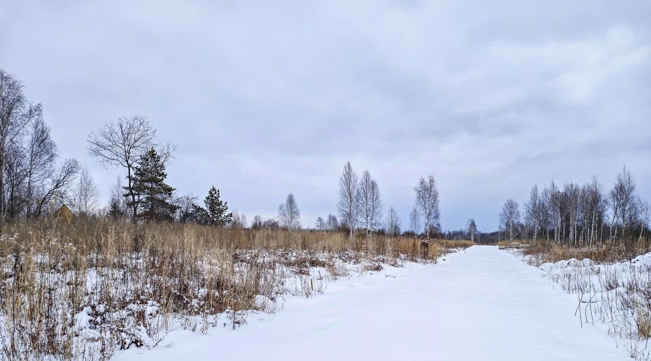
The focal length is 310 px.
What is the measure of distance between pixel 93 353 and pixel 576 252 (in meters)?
18.9

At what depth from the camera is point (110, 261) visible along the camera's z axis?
5.74 meters

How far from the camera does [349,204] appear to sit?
33.6m

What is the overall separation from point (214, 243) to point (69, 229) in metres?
3.92

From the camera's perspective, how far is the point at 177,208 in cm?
2950

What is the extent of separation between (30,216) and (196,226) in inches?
232

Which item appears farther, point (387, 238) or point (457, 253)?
point (457, 253)

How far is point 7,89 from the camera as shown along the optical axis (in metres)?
18.7

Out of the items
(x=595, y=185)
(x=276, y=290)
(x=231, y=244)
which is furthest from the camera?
(x=595, y=185)

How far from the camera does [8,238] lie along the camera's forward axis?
20.2ft

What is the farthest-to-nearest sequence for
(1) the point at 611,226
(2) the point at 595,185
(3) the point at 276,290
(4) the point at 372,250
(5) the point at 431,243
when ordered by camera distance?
(2) the point at 595,185 > (1) the point at 611,226 > (5) the point at 431,243 > (4) the point at 372,250 > (3) the point at 276,290

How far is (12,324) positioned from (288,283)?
16.3ft

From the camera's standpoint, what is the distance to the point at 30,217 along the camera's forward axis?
1073 cm

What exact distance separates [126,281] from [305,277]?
4.24 m

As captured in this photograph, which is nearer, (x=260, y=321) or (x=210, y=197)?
(x=260, y=321)

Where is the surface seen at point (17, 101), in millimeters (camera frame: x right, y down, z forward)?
(-19146, -4934, 18953)

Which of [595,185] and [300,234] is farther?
[595,185]

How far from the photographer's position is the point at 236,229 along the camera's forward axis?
15.5 m

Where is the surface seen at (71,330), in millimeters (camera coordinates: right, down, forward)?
(-2898, 1710, 3480)

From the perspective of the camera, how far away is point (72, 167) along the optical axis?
2422cm

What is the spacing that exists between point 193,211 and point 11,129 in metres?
17.6

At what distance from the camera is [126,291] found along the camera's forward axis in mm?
5188

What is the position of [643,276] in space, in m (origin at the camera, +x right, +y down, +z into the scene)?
(7.62, 2.31, 7.32)
